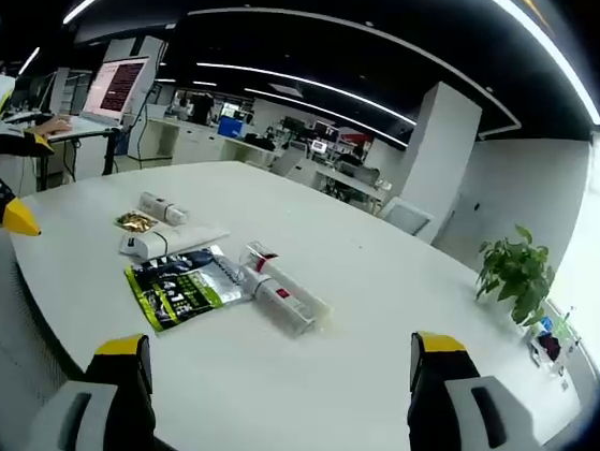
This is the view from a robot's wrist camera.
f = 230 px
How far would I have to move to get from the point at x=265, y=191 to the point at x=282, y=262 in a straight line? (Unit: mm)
465 millimeters
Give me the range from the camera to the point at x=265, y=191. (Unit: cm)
81.5 centimeters
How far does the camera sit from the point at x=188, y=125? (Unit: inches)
104.3 inches
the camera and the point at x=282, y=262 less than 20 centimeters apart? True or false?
false
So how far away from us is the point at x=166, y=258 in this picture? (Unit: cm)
27.9 centimeters
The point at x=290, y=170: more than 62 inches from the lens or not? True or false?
true
